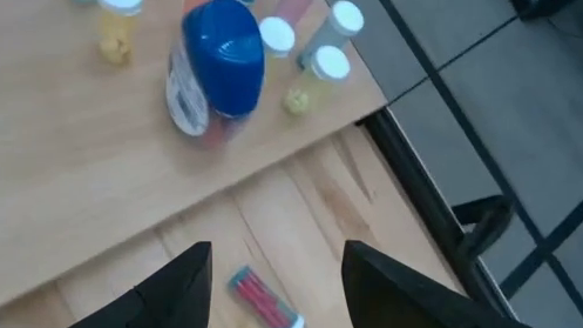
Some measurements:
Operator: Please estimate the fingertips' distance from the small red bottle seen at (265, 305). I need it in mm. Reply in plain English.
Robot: Distance from the fingertips to the small red bottle seen at (265, 305): 198 mm.
